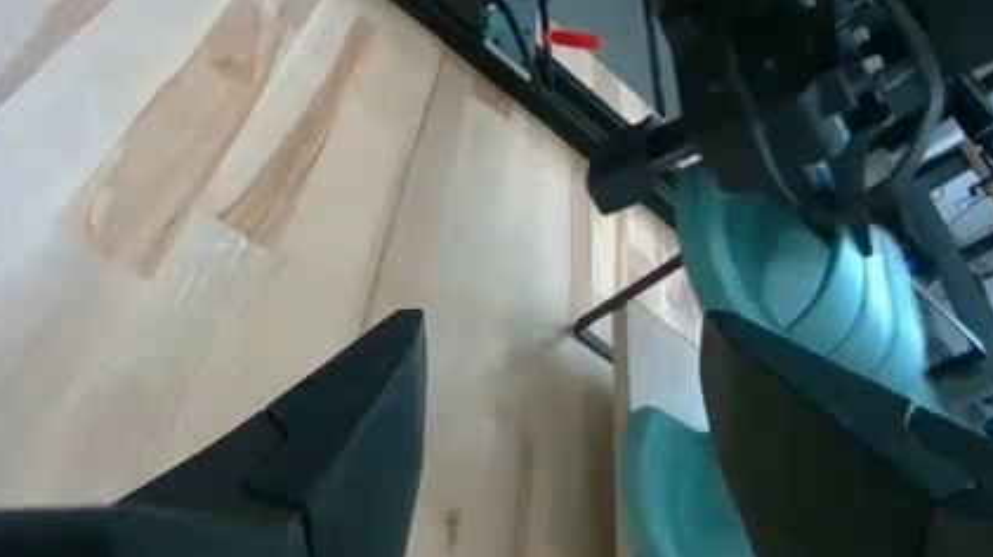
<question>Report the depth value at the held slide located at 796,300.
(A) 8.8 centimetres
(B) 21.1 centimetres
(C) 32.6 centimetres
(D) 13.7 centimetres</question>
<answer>(C) 32.6 centimetres</answer>
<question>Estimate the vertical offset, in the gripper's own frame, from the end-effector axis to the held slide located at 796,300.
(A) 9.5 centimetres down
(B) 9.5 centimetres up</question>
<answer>(A) 9.5 centimetres down</answer>
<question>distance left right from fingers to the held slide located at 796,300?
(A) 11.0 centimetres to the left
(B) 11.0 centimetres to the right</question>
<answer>(B) 11.0 centimetres to the right</answer>
